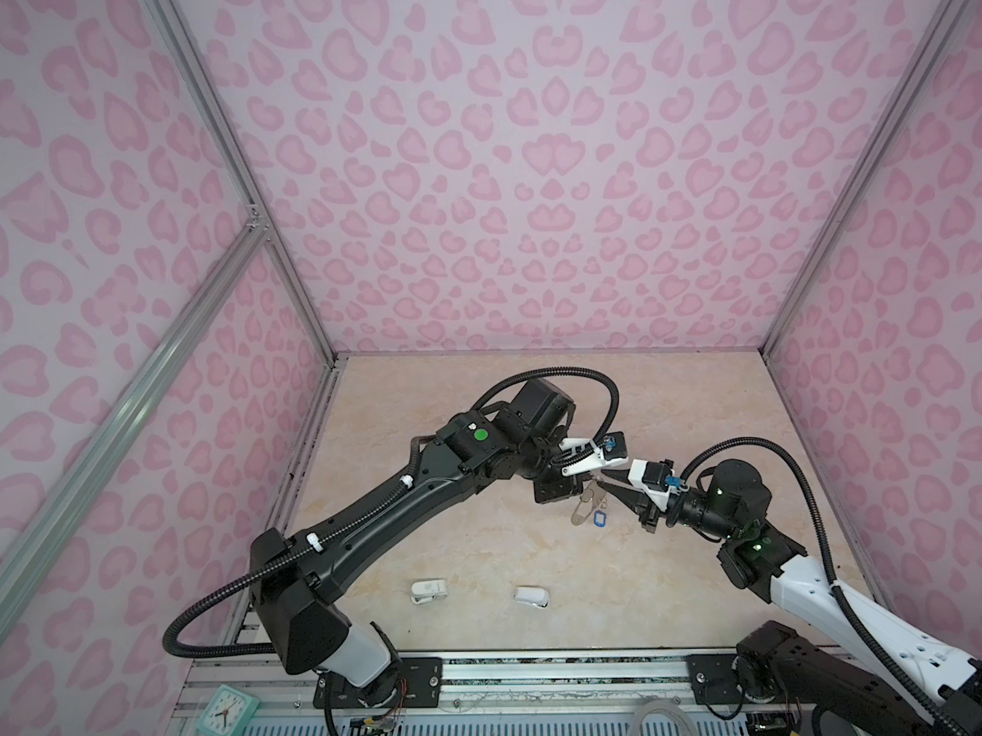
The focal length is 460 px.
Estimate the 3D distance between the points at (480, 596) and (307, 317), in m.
0.777
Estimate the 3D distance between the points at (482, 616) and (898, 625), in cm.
59.8
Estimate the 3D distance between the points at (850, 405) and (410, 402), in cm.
98.3
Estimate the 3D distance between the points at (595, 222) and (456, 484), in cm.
71.9
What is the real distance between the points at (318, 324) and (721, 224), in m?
0.981
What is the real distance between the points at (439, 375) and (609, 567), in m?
0.630
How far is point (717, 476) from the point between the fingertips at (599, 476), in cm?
18.4
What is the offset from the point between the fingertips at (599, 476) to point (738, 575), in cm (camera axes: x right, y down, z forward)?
15.8, 10.4, -12.6
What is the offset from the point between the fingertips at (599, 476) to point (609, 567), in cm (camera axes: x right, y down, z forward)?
4.2, 20.0, 15.1
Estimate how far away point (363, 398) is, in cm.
114.1
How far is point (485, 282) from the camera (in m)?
1.093
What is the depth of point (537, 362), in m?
1.213
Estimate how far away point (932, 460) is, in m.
0.788
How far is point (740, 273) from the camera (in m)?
1.084
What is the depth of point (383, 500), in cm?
45.6
